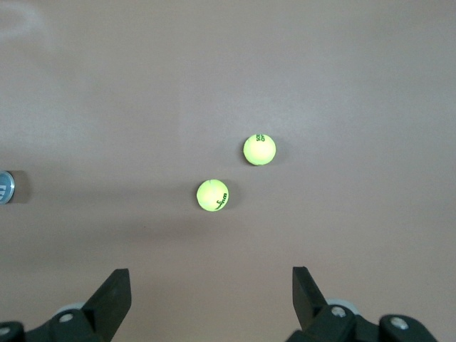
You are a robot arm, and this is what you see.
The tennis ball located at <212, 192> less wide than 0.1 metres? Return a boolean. true
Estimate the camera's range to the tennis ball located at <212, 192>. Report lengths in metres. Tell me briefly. I'd estimate 0.569 metres.
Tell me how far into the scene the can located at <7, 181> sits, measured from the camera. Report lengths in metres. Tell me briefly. Its depth is about 0.606 metres.
